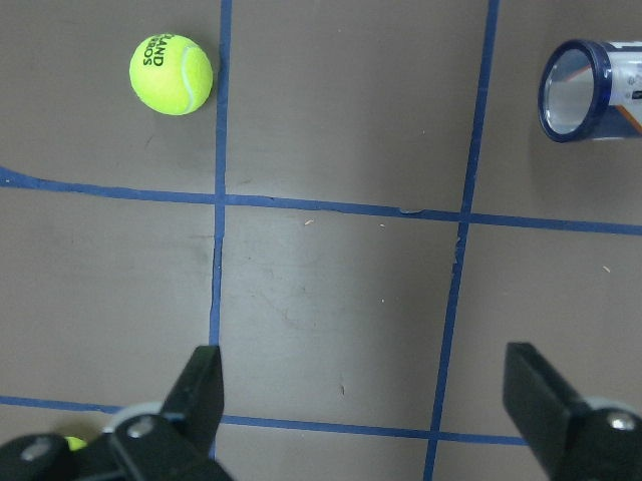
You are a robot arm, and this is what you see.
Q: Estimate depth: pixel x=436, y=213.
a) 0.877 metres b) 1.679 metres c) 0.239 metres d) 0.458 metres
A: d)
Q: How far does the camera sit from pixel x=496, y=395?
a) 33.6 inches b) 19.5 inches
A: b)
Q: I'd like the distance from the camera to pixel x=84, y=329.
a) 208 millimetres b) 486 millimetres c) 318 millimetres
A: b)
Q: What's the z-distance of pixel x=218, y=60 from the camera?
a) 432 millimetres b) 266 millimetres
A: a)
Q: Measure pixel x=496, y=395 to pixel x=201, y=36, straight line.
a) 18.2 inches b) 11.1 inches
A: a)
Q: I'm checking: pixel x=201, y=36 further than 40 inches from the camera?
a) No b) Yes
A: a)
